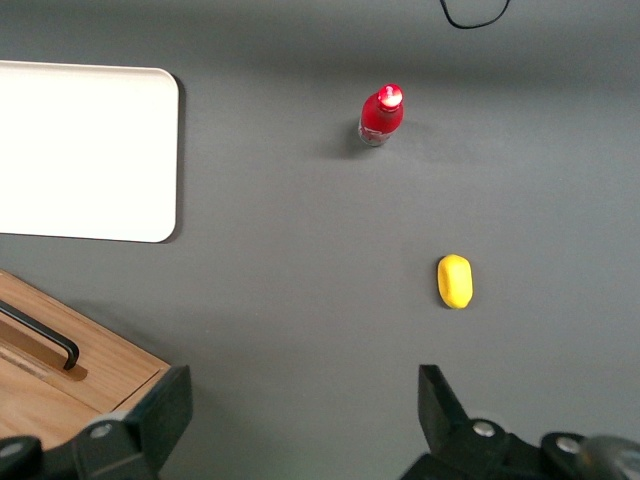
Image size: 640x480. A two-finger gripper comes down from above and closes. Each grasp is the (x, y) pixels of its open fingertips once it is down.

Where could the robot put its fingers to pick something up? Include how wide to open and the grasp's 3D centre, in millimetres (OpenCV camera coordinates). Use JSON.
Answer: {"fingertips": [[431, 281], [473, 278]], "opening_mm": 65, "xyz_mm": [198, 61, 596]}

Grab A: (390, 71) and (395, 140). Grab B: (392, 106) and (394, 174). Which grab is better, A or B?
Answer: A

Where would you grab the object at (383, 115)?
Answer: [[356, 93], [413, 123]]

